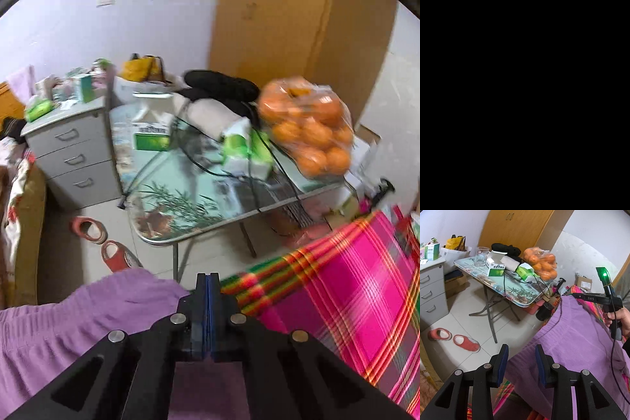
> What's the length of the vector from the purple garment at pixel (572, 347) to point (582, 275), in centimetres? No need to be exact. Return JSON.
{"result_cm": 134}
> By what amount is point (577, 344) deeper than point (565, 362), in centimetres? No need to be exact. Return JSON.
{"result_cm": 4}
> What's the 3D distance point (452, 342) to point (531, 281), in centimetres? No need to be exact. Return JSON.
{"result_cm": 78}
> Distance of the purple garment at pixel (572, 347) from the lens, in centimetres? No need to be exact. Return JSON.
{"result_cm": 15}
> Length of the straight line joining point (565, 362) and point (577, 344), in centimetres? No need to be exact. Return JSON.
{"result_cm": 6}
